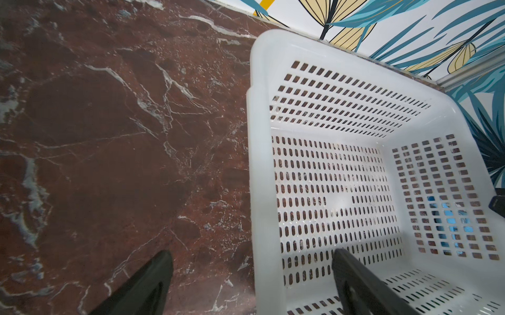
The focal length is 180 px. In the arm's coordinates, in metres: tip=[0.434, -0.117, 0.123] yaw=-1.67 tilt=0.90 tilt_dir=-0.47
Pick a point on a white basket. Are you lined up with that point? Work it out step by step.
White basket: pixel (369, 139)
Spot straight below the gripper: (252, 256)
Error right in the picture ~ 0.264 m
Error up in the picture ~ 0.150 m
Picture right, in the arm's axes = (cos(yaw), sin(yaw)) = (cos(-1.67), sin(-1.67)) = (-0.099, -0.995)
Picture up, in the arm's axes = (-sin(yaw), cos(yaw)) = (0.995, -0.099)
Move = error right * picture right + error up * picture up = 0.264 * (-0.099, -0.995) + 0.150 * (0.995, -0.099) = (0.123, -0.278) m
New position = tip + move = (0.434, -0.117) + (0.123, -0.278) = (0.557, -0.395) m
Length of the move = sqrt(0.123**2 + (-0.278)**2) = 0.304 m
Lined up (within 0.02 m)? 0.304 >= 0.02, so no
